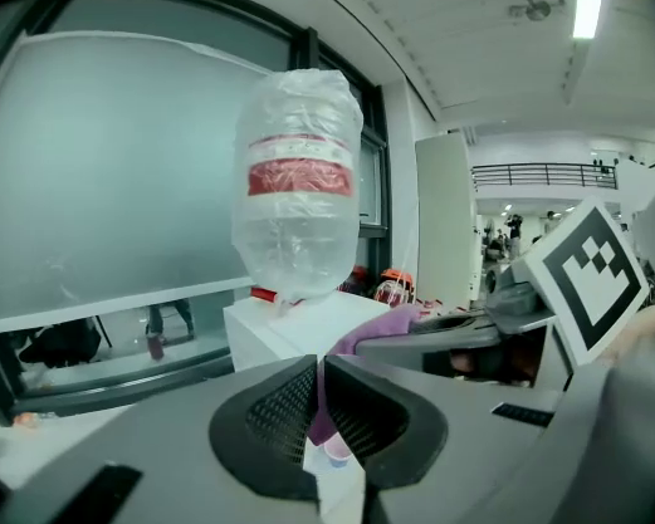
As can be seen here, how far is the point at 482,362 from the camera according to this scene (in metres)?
0.087

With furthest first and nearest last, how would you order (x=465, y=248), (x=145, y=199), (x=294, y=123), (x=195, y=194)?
(x=465, y=248)
(x=195, y=194)
(x=145, y=199)
(x=294, y=123)

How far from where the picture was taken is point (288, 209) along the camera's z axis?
0.911 feet

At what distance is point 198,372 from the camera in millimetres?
648

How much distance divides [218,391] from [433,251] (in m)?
1.618

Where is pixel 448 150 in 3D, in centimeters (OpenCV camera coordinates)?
(94.7, -87.1, 122.7)

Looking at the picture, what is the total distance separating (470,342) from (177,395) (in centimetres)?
14.5

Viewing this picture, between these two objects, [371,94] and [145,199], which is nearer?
[145,199]

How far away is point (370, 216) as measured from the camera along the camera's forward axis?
5.178ft

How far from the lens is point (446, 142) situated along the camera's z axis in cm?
122.1

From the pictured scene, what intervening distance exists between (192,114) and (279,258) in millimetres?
847

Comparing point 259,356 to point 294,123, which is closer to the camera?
point 294,123

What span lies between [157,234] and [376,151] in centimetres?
173.5

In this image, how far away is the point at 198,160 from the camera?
638 mm

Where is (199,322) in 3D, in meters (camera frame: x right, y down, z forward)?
(-0.612, 0.291, 0.775)

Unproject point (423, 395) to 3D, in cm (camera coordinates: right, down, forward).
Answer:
(3.7, 5.1, 6.0)

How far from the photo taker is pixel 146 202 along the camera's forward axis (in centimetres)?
51.7

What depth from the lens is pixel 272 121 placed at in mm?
255

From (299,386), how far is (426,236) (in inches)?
62.99

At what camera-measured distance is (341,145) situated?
30.5cm

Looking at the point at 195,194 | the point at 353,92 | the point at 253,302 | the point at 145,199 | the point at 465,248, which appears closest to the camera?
the point at 253,302

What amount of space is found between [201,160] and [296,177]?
2.223 feet

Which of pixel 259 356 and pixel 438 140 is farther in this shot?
pixel 438 140
